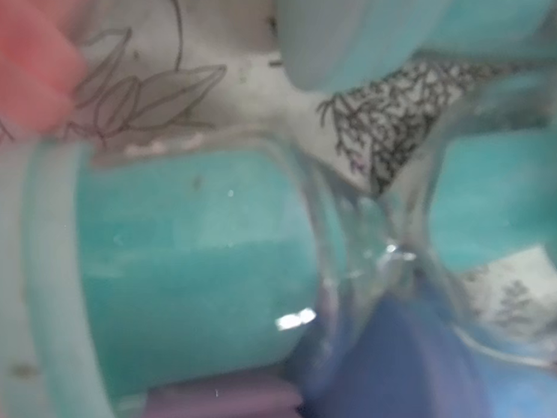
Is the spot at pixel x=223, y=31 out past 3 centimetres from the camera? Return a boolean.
True
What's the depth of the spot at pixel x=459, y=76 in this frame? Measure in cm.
Approximately 8.2 centimetres
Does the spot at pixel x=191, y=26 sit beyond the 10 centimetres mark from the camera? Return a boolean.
False
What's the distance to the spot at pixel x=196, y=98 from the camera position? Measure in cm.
Approximately 7.2 centimetres
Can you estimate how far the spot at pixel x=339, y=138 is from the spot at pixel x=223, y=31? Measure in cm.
Approximately 2.7 centimetres
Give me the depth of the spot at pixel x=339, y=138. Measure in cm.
Approximately 7.9 centimetres
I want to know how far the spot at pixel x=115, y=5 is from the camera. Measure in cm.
Approximately 6.7 centimetres
